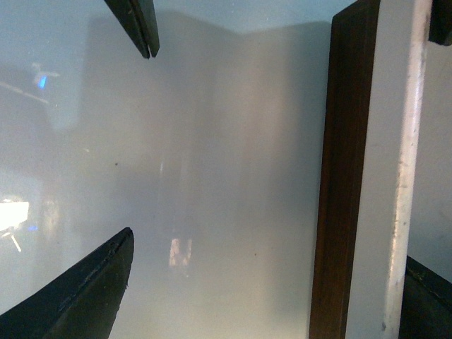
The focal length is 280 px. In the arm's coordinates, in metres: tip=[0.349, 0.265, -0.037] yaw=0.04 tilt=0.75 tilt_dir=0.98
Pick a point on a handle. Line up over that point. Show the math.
Handle: at (402, 177)
Where the gripper would land: (151, 209)
Error right in the image: about 0.019 m
Error up in the image: about 0.020 m
Image right, in the arm's axes = (cos(yaw), sin(yaw)) = (cos(0.04), sin(0.04)) = (0.999, 0.040)
Image up, in the arm's axes = (-sin(yaw), cos(yaw)) = (-0.040, 0.999)
Move = error right * image right + error up * image up = 0.019 * (0.999, 0.040) + 0.020 * (-0.040, 0.999) = (0.018, 0.021) m
Goal = tip + move = (0.349, 0.265) + (0.018, 0.021) = (0.367, 0.286) m
Length of the move = sqrt(0.018^2 + 0.021^2) = 0.028 m
Lined up already (within 0.02 m)? 0.028 >= 0.02, so no
